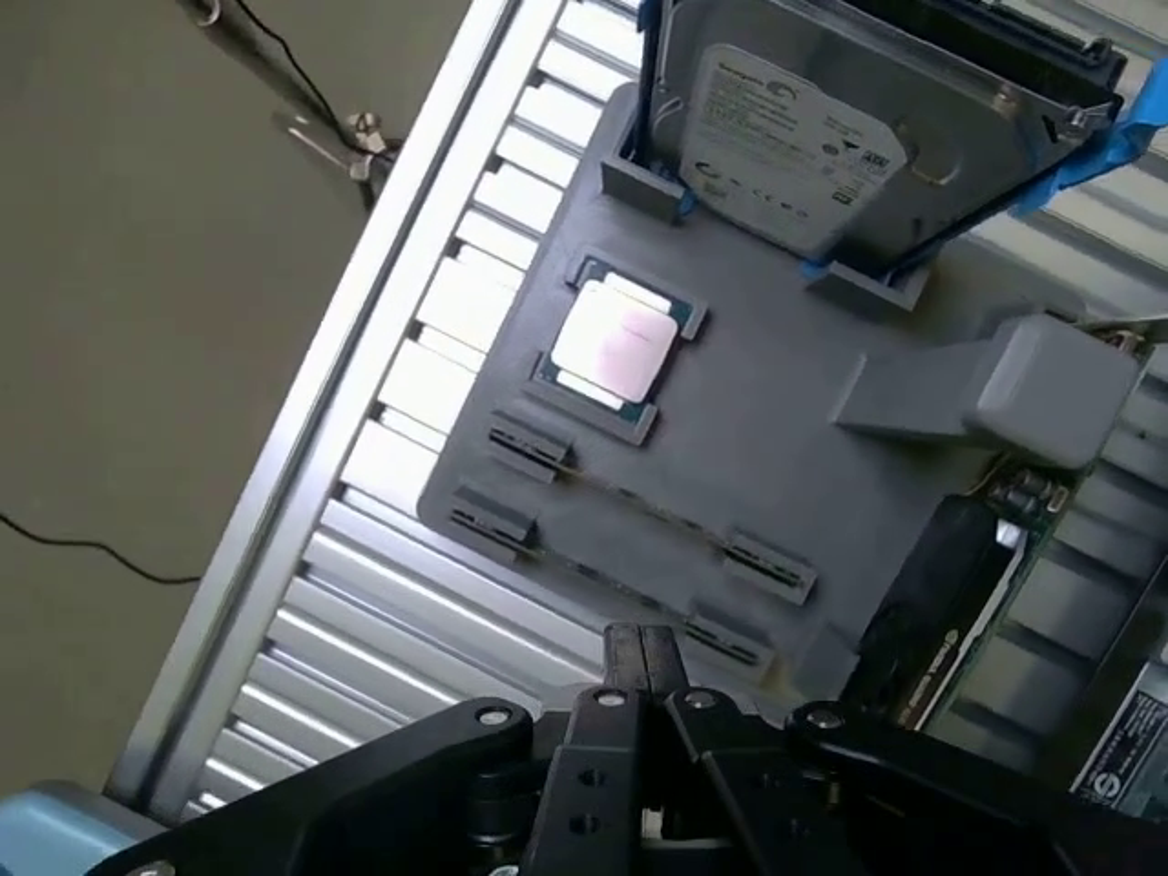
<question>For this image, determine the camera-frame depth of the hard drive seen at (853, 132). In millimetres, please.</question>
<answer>~187 mm</answer>
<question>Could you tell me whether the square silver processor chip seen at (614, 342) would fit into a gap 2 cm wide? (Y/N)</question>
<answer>N</answer>
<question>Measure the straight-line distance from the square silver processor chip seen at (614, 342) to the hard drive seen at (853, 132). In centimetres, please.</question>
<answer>~12.4 cm</answer>
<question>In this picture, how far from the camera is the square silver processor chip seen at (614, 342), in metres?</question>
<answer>~0.289 m</answer>
